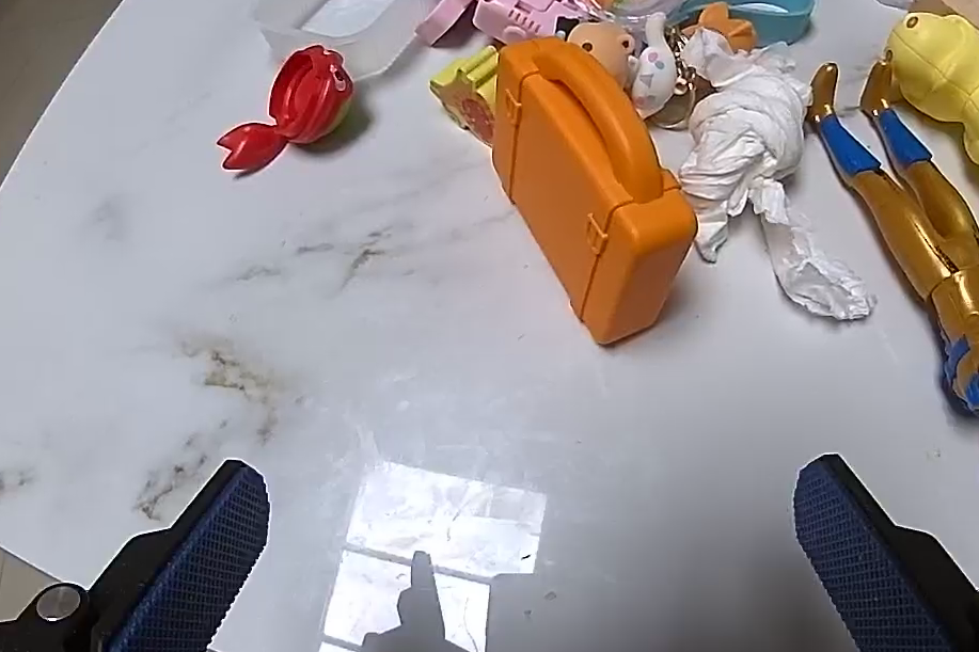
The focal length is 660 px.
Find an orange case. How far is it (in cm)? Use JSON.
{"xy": [611, 218], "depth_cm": 15.8}
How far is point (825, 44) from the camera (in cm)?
26.4
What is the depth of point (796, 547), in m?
0.169
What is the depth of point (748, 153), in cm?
19.7
